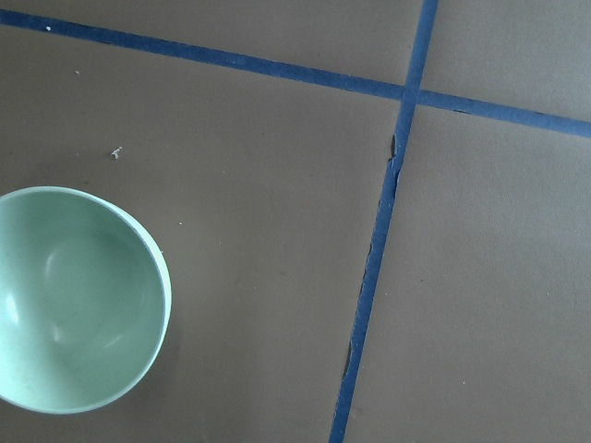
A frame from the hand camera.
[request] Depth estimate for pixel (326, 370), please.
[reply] 30.6 centimeters.
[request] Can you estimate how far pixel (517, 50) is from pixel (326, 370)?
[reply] 25.6 centimeters.
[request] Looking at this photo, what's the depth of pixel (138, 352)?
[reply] 26.8 centimeters.
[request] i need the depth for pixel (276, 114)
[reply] 29.1 centimeters.
